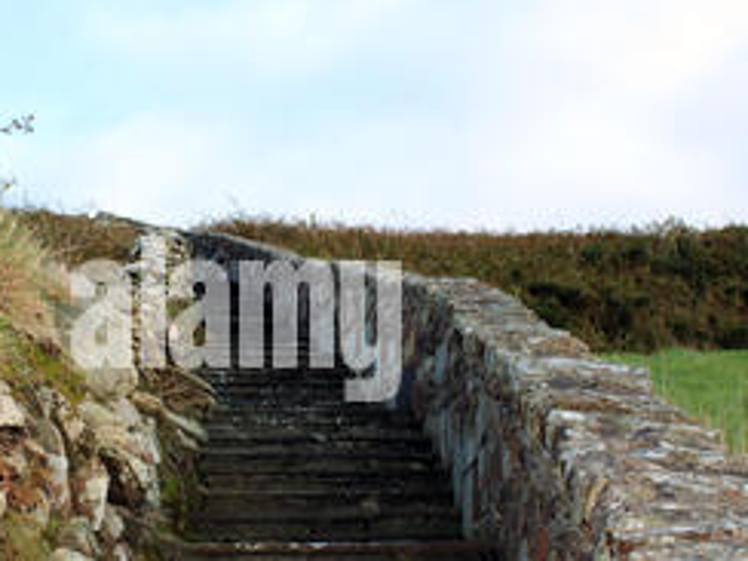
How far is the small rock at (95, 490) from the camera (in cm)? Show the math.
Edge pixels: (93, 459), (93, 529)
True size ≈ 30.8 cm
Size in pixels = 529 − 459 = 70 px
Focal length ≈ 1090 px
Depth = focal length × true size ÷ size in pixels = 1090 × 30.8 ÷ 70 = 479.6 cm
